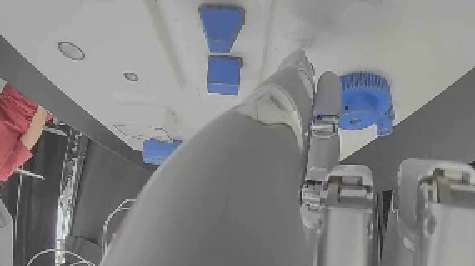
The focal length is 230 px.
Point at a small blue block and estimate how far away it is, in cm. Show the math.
Pixel: (224, 77)
Edges: (207, 73), (239, 76)
Size in the image = √((239 - 207)² + (76 - 73)²) = 32 px
Physical size ≈ 2.1 cm
Distance from the camera = focal length · physical size / size in the image = 230 · 2.1 / 32 = 15.1 cm
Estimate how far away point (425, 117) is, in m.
0.196
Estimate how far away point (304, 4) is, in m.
0.113
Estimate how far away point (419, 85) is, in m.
0.157
